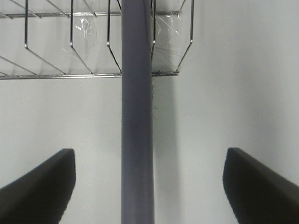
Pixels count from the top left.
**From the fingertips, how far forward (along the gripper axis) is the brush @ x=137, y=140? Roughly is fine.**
8 centimetres

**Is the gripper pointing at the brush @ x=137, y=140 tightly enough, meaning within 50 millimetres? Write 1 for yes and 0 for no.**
1

